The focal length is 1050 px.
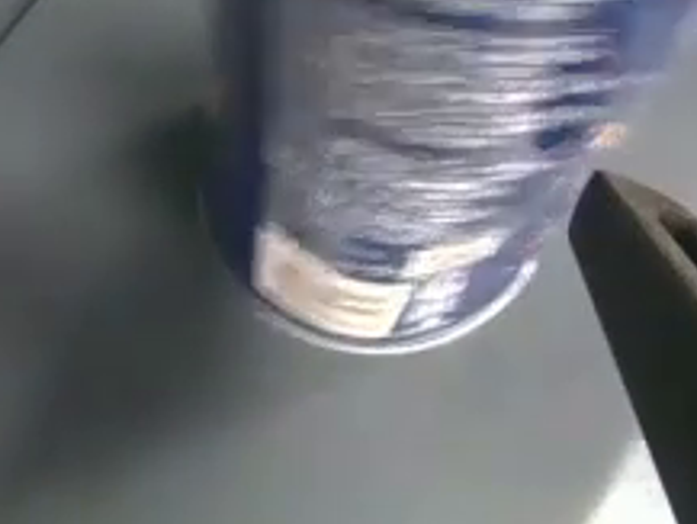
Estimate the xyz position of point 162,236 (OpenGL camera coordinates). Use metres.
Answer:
(-0.039, 0.006, -0.221)

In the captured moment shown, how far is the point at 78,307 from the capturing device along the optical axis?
0.21 meters

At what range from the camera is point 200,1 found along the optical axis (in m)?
0.24

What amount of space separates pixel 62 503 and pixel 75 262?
0.05 meters

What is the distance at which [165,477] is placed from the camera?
204 millimetres

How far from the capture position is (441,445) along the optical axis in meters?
0.21

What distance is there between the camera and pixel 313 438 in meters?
0.21

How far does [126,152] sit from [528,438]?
0.10 metres

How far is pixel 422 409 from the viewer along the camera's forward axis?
0.22 m

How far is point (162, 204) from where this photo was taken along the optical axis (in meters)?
0.22

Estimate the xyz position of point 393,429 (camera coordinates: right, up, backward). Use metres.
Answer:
(0.008, -0.032, -0.214)

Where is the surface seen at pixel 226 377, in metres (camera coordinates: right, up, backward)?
(-0.025, -0.023, -0.212)

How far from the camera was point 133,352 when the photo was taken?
0.21 meters

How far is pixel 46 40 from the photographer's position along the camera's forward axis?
230 millimetres
